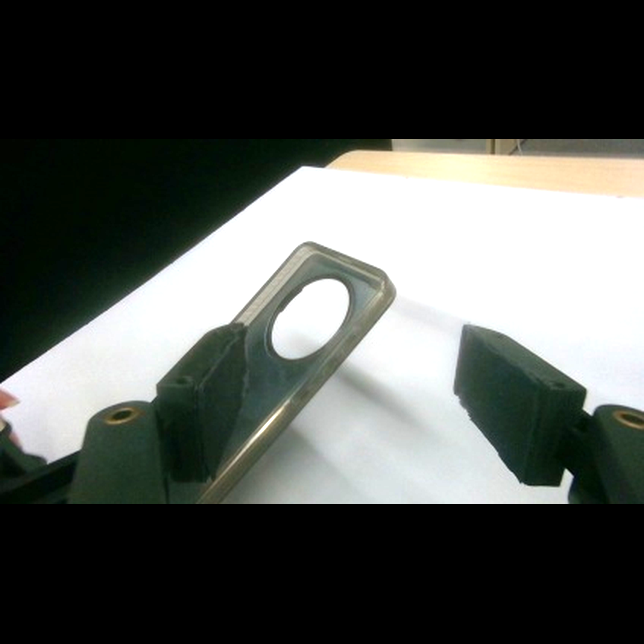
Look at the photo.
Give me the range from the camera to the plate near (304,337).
0.266 meters
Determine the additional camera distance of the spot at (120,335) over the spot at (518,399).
0.279 meters
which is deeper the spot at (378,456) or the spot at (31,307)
the spot at (31,307)
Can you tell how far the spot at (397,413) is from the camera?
0.198 meters
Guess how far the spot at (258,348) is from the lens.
0.170 meters
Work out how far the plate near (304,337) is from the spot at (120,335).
0.221 meters
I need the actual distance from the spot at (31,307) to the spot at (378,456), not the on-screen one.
0.657 meters
